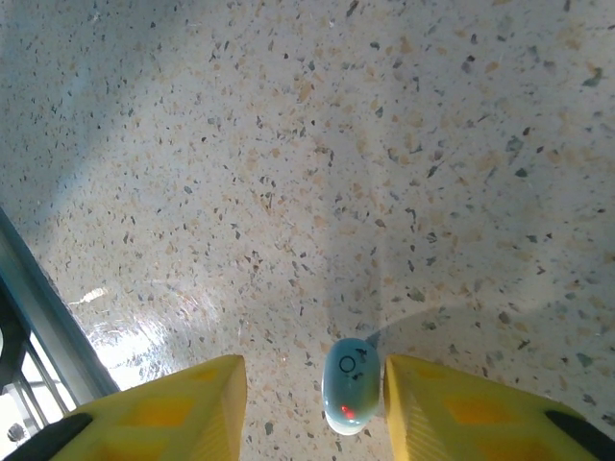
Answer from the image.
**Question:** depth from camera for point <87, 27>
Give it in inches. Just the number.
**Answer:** 6.6

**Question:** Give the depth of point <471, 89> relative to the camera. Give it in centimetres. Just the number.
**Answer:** 8.5

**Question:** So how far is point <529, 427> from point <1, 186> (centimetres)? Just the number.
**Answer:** 30.0

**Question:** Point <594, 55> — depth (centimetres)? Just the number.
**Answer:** 7.2

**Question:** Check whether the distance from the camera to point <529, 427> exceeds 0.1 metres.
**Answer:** no

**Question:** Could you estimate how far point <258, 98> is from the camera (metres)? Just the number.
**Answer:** 0.118

